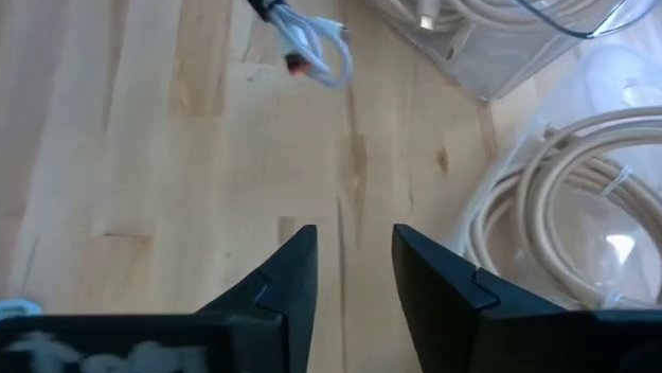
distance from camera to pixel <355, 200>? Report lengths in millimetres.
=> 259 millimetres
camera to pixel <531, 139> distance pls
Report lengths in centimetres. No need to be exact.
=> 28 centimetres
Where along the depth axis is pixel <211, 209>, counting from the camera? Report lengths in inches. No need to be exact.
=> 10 inches
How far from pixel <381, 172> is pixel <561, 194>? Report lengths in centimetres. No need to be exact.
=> 15 centimetres
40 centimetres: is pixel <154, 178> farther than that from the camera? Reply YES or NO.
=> NO
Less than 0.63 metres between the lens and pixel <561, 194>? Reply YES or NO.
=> YES
